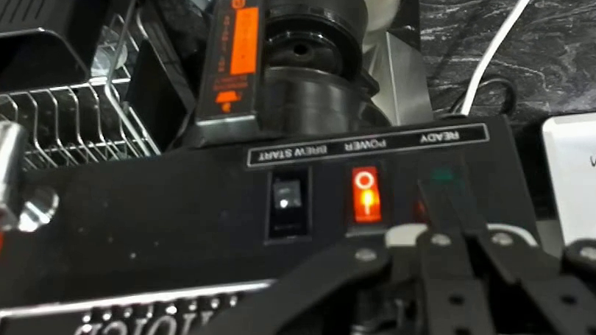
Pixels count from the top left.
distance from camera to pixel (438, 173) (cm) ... 19.4
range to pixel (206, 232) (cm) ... 19.8
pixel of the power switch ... (368, 195)
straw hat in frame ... false
